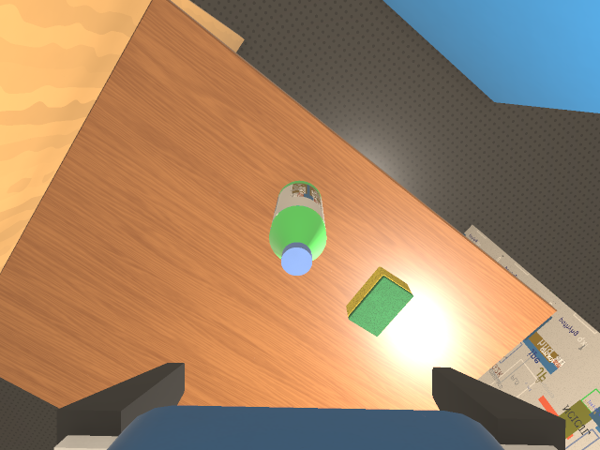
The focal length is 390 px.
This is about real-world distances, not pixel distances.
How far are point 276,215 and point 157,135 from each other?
217mm

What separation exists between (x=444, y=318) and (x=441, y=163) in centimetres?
86.6

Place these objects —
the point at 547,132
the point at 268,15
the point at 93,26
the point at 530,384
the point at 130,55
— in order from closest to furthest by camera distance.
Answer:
the point at 93,26 < the point at 130,55 < the point at 530,384 < the point at 268,15 < the point at 547,132

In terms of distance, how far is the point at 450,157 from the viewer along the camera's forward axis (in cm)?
136.0

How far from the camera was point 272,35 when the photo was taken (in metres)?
1.235

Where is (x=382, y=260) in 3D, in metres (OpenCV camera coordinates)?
(0.124, 0.053, 0.591)

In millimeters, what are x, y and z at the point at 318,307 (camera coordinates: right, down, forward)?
(29, 130, 621)

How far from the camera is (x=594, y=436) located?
714 millimetres

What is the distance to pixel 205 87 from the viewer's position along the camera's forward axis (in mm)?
510

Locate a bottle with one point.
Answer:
(298, 227)

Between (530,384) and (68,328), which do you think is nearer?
(68,328)

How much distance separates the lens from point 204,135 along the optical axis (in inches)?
20.92

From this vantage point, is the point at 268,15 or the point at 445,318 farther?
the point at 268,15

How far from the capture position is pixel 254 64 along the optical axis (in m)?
1.265

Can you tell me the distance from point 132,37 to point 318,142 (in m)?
0.269

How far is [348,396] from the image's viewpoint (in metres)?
0.681

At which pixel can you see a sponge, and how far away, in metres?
(379, 301), 0.574 metres

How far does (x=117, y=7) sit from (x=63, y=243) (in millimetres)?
341

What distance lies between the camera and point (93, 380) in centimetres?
67.7
